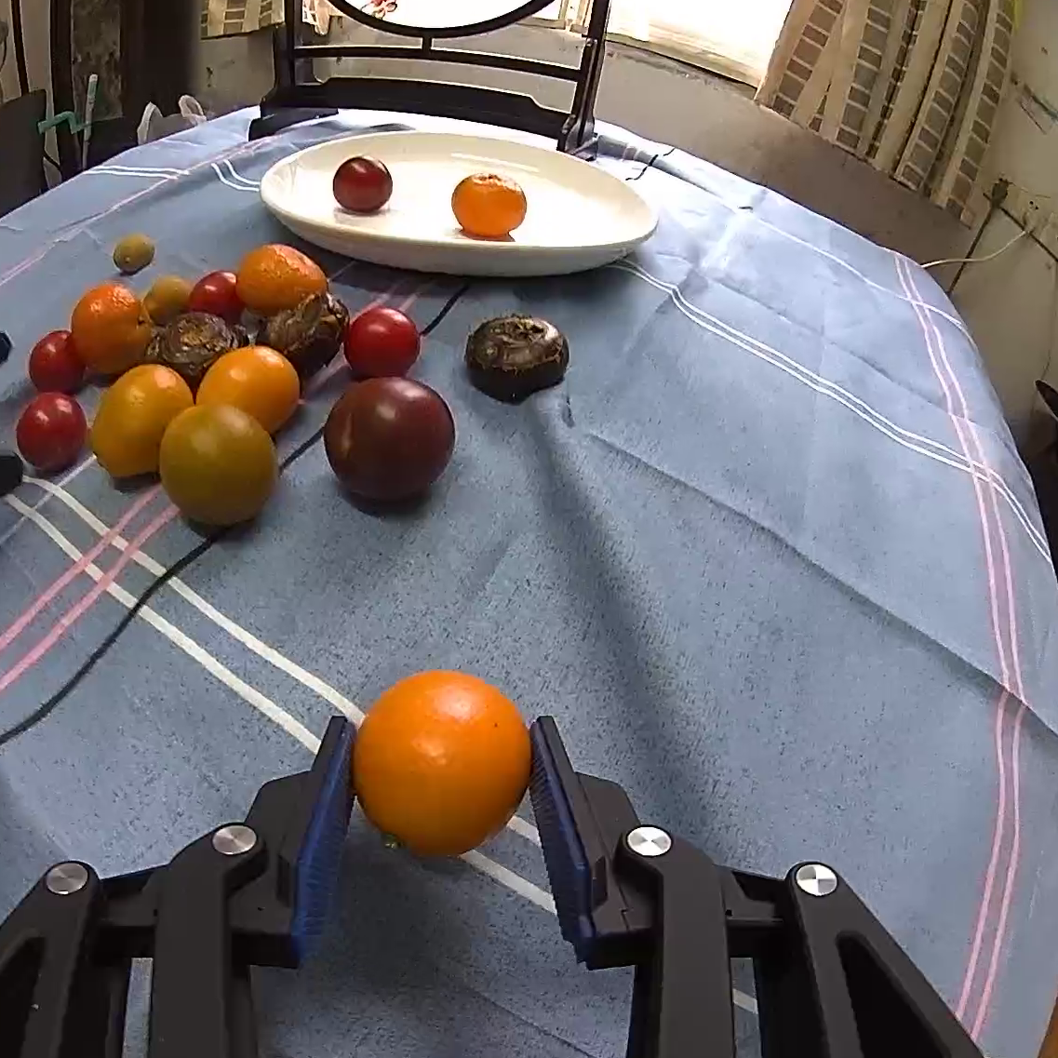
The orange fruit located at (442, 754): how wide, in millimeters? around 36 mm
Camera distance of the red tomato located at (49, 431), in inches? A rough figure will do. around 7 in
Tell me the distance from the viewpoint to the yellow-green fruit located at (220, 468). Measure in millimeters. around 157 mm
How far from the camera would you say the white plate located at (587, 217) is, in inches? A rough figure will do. around 13 in
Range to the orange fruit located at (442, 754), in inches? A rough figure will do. around 4 in
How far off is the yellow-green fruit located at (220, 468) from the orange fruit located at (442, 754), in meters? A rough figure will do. around 0.11 m
